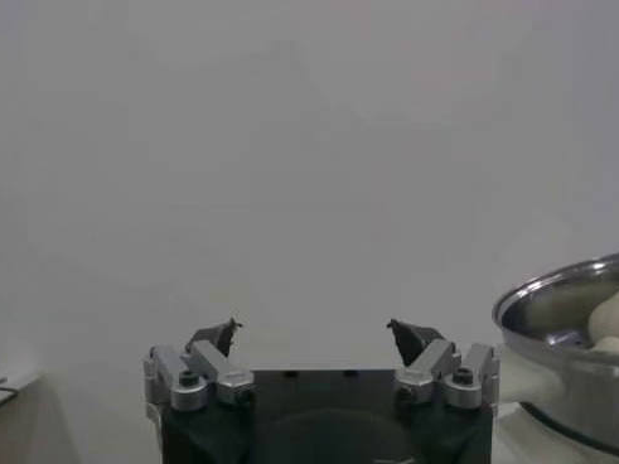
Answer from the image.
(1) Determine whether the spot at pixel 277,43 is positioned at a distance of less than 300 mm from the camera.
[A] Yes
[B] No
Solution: B
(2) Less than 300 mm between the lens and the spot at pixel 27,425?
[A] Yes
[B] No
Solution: B
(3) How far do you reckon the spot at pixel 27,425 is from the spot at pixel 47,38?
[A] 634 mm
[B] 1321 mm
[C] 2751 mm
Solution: A
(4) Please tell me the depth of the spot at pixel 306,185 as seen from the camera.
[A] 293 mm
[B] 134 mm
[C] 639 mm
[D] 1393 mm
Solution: C
